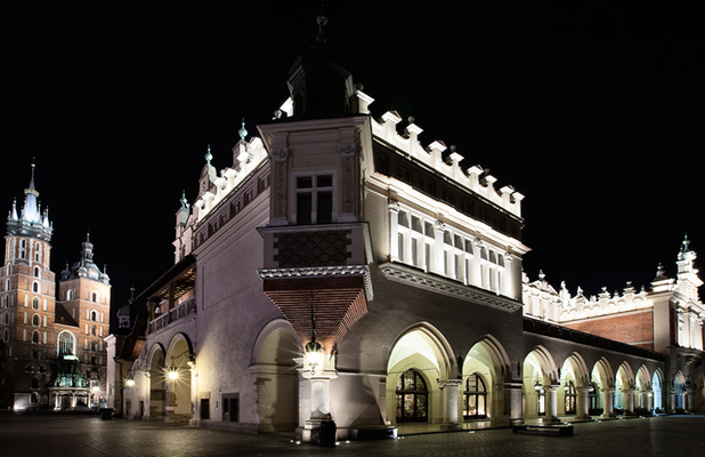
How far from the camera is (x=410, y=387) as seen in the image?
94.6 feet

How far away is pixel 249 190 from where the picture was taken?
25.1 metres

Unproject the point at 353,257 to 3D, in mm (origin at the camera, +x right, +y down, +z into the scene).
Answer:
(16, 810, 16844)

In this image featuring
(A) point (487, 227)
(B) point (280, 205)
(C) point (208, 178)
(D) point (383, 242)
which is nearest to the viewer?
(B) point (280, 205)

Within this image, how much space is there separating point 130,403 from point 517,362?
27.4m

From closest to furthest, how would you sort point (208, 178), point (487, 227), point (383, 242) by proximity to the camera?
point (383, 242)
point (487, 227)
point (208, 178)

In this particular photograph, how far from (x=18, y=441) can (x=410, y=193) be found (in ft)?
54.3

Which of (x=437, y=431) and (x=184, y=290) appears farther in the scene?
(x=184, y=290)

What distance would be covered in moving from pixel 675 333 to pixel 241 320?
40.5m

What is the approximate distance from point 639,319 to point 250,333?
39827mm

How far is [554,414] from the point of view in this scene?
30328mm

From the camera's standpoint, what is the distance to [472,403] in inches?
1276

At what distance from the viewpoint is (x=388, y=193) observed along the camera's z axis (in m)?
23.1

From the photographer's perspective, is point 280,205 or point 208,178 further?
point 208,178

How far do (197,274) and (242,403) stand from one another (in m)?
9.31

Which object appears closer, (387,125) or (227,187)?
(387,125)

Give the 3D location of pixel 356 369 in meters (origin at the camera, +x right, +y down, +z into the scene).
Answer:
(0.13, 4.65, 19.97)

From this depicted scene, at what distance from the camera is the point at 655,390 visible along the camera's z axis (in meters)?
46.9

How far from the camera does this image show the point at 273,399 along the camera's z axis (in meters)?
23.0

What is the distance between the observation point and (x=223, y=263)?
89.7 feet

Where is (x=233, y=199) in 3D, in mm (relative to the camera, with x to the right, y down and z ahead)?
(-5297, -1292, 26891)

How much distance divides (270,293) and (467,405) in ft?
61.3

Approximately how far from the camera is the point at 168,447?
17234 millimetres
